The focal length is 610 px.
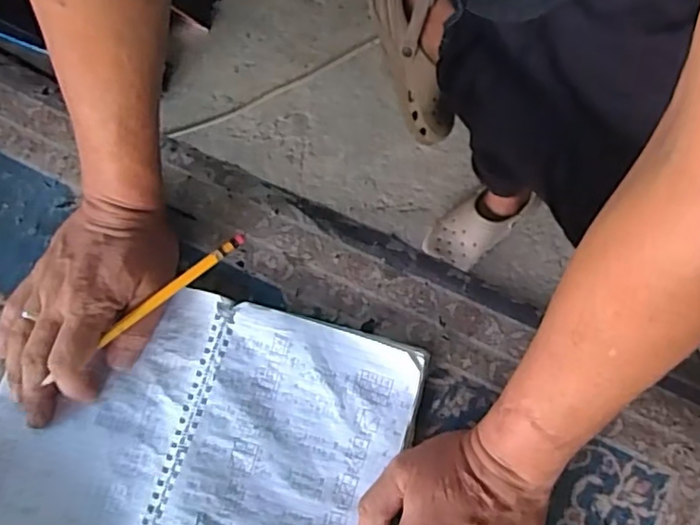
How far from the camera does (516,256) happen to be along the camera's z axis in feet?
4.041

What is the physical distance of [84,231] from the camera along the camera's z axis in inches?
18.07

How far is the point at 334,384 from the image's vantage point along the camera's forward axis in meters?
0.435

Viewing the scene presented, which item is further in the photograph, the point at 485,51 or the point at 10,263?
the point at 485,51

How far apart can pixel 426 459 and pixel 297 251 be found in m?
0.182

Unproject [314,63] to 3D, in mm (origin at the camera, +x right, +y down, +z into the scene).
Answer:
(-75, -461, 1431)

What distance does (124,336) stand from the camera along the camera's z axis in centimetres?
45.0

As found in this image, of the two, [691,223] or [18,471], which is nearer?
[691,223]

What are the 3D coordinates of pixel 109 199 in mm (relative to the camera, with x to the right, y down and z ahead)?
(-169, -45, 458)

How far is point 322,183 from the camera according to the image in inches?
52.58

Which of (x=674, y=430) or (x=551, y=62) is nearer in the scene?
(x=674, y=430)

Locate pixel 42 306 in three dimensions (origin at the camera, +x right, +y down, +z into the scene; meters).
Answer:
(-0.209, 0.030, 0.447)

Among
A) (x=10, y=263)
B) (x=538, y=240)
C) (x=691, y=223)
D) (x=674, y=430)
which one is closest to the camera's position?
(x=691, y=223)

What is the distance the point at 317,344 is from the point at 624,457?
0.226 meters

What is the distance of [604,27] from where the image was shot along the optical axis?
0.508 meters

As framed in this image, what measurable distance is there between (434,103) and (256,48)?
65.8 centimetres

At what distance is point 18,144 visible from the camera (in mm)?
536

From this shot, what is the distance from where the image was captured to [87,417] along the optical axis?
0.457 m

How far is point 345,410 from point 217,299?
125mm

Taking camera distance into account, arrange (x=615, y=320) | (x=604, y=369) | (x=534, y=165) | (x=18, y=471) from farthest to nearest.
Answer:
1. (x=534, y=165)
2. (x=18, y=471)
3. (x=604, y=369)
4. (x=615, y=320)

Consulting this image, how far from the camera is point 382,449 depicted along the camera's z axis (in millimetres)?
421

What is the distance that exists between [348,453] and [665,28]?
41.0 centimetres

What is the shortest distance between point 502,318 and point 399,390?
0.092m
